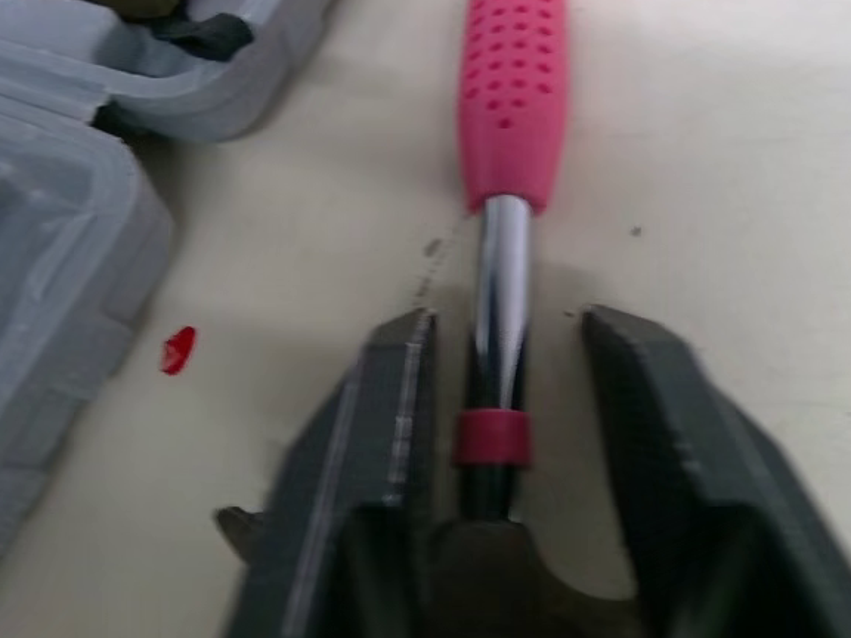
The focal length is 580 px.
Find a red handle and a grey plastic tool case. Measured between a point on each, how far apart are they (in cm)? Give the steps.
Red handle: at (513, 98), depth ≈ 10.6 cm
Grey plastic tool case: at (76, 228), depth ≈ 9.0 cm
Offset in the image plane ≈ 7.5 cm
Depth offset = 10.6 - 9.0 = 1.6 cm
Straight-line distance = √(offset in the image plane² + depth offset²) = √(7.5² + 1.6²) = 7.7 cm
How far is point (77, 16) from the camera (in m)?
0.11
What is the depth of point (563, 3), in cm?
11.9
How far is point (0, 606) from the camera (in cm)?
8.7
